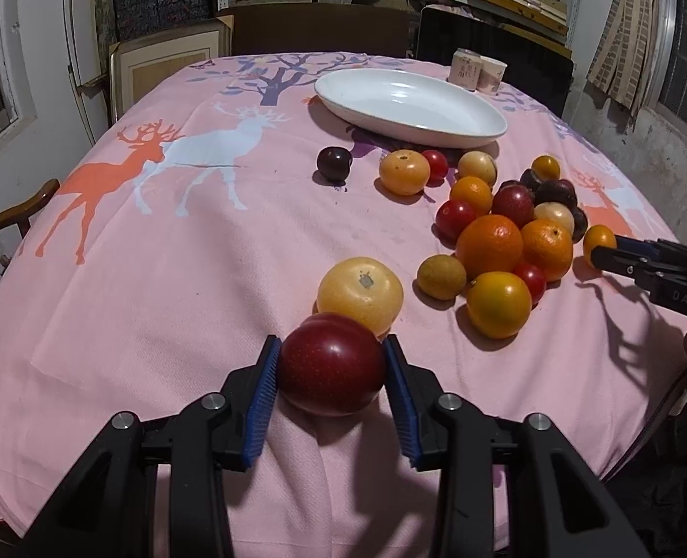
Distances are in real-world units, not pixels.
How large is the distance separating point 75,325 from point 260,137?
0.242 meters

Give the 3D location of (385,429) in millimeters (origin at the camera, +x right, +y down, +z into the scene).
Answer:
(19, 66, 123)

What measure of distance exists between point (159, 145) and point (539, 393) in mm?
390

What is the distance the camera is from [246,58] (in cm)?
54.8

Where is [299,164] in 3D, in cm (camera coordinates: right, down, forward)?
(-3.9, -10.1, 25.9)

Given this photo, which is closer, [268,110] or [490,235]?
[490,235]

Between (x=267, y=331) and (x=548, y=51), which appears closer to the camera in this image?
(x=267, y=331)

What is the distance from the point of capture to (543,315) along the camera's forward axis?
0.170 m

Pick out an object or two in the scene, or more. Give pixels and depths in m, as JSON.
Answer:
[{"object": "yellow round fruit", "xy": [360, 292], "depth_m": 0.140}, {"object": "lone dark plum", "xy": [333, 164], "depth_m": 0.235}, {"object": "dark red plum", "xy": [332, 369], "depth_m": 0.099}]

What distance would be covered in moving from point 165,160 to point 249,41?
1.256 metres

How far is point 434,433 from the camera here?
0.226ft

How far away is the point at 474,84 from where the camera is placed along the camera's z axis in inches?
20.80

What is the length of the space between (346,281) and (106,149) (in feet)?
1.051

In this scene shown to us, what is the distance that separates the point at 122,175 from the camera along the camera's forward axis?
8.97 inches

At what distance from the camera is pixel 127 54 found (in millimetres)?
886

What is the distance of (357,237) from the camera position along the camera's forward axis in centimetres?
20.5

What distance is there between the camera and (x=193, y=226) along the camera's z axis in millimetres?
196

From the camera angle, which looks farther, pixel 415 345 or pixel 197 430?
pixel 415 345
